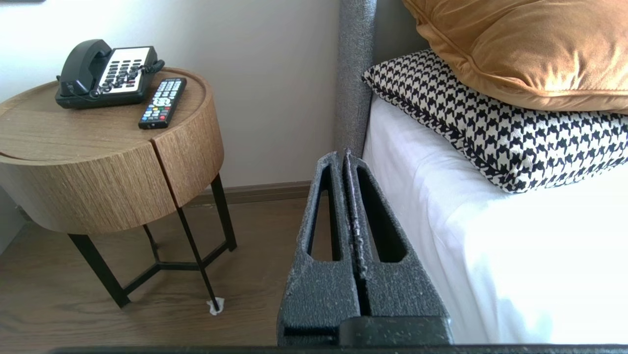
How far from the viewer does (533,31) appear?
372 mm

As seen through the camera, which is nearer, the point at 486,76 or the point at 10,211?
the point at 486,76

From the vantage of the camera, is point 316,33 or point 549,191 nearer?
point 549,191

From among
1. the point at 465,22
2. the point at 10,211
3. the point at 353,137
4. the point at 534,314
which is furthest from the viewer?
the point at 10,211

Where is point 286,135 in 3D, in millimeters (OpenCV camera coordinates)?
(-98, -148, 1077)

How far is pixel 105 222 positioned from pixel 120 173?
107mm

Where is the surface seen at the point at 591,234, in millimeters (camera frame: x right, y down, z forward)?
(327, 65, 370)

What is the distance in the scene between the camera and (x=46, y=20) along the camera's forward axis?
2.567 ft

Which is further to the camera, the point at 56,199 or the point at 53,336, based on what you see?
the point at 53,336

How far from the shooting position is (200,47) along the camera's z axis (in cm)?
86.6

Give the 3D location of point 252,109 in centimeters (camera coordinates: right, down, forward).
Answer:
(-19.9, -22.0, 100.2)

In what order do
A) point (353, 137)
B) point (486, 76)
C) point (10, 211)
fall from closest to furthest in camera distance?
point (486, 76), point (353, 137), point (10, 211)

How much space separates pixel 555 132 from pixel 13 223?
152.3cm

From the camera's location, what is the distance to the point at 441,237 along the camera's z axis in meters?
0.439

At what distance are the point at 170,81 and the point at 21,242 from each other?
35.30 inches

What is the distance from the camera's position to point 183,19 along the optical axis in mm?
820

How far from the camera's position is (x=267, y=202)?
1248 mm

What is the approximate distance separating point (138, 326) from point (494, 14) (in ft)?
3.506

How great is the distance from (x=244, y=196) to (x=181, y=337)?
20.79 inches

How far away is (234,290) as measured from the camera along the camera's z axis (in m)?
0.951

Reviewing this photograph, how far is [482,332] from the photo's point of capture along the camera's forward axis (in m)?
0.360

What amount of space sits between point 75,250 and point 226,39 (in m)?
0.857

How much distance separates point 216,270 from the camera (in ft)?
3.312
